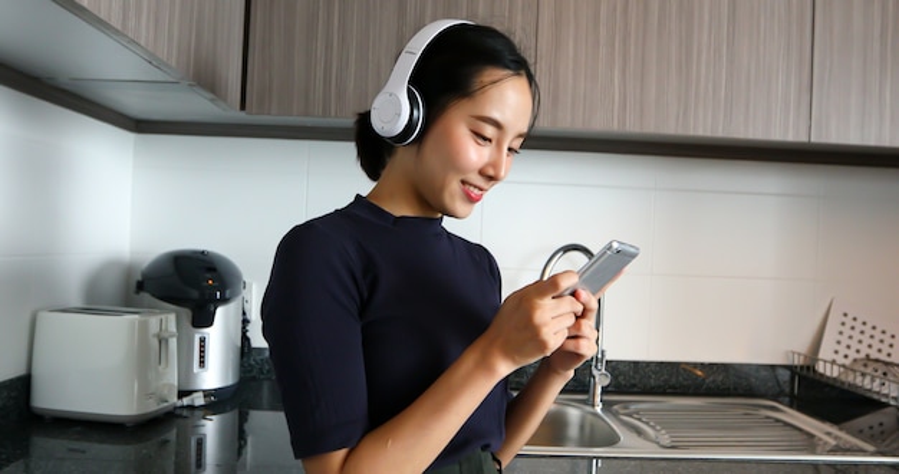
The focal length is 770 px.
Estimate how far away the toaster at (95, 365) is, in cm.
136.0
